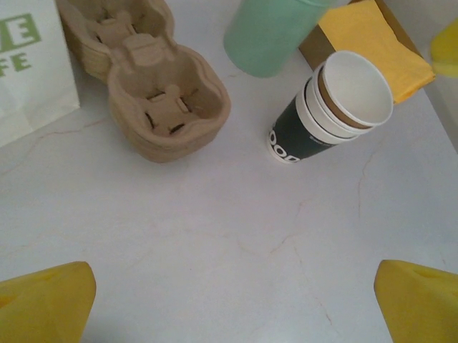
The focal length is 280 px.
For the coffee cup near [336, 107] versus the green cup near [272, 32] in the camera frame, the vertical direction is down.
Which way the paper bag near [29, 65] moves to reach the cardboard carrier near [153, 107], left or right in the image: right.
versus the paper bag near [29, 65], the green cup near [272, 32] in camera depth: farther
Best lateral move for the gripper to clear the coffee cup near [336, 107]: left.
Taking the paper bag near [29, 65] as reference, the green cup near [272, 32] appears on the right side in the photo.
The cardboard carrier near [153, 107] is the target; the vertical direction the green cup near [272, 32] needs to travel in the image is down.
